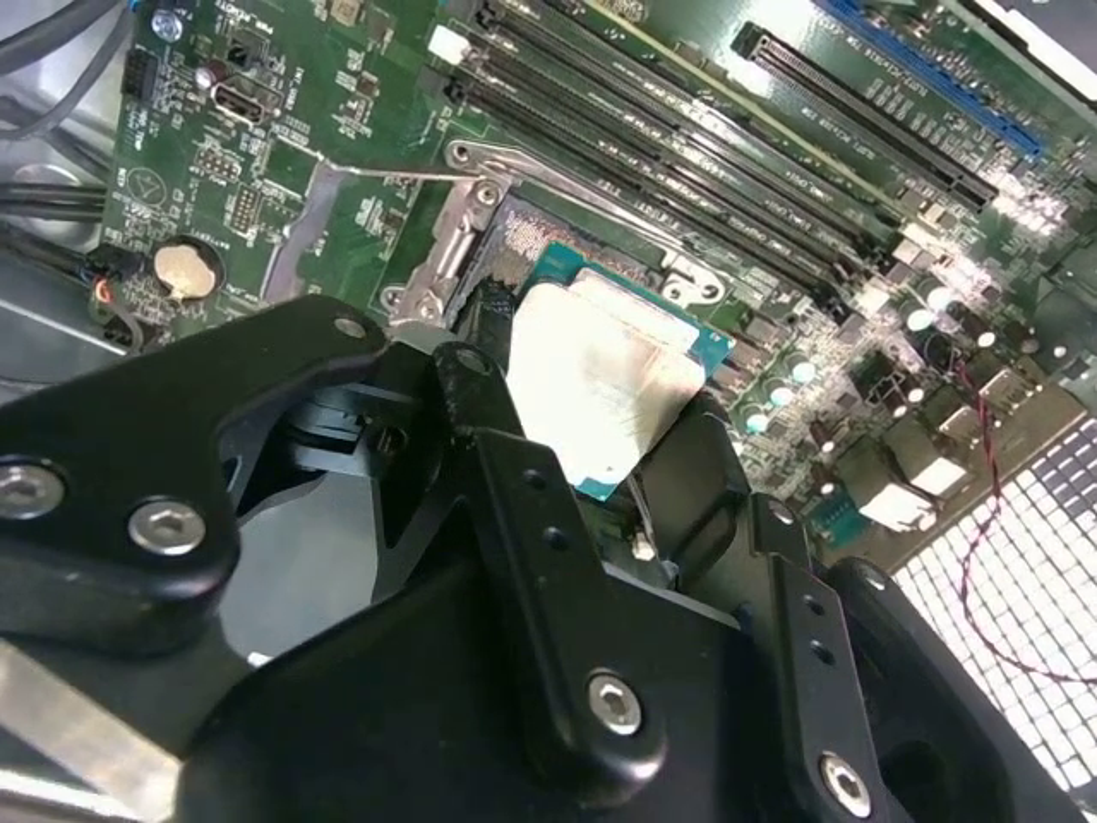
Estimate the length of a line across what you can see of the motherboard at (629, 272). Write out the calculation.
Actual size ~ 31.0 cm
Edges: (143, 272), (1051, 272)
Size in the image = 1051 - 143 = 908 px
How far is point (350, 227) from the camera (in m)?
0.223
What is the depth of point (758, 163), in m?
0.206
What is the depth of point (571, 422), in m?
0.150
